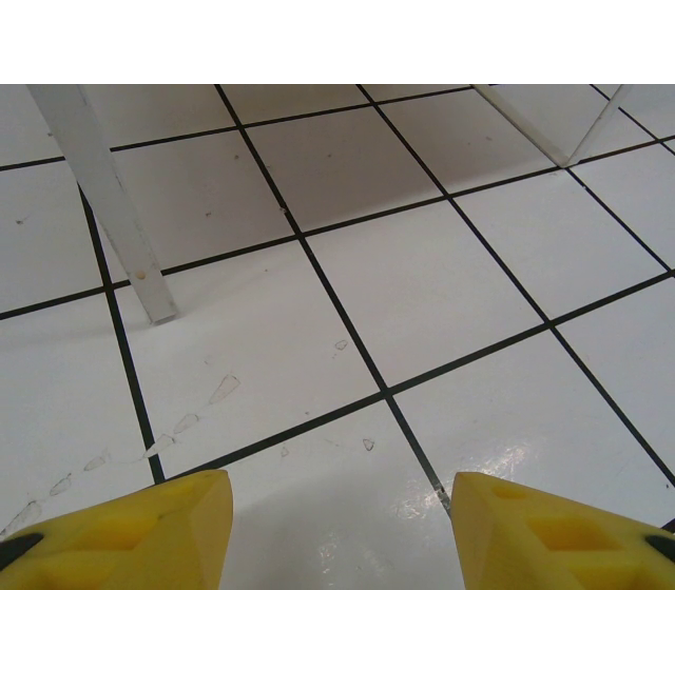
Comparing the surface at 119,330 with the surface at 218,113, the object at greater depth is the surface at 218,113.
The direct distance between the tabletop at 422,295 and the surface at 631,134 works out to 0.25 m.
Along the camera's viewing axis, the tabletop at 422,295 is 0.22 m out.
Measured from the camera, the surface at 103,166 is 0.12 m away.
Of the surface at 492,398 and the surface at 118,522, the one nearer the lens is the surface at 118,522.
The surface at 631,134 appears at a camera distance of 0.32 m.
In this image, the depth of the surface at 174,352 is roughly 0.19 m.
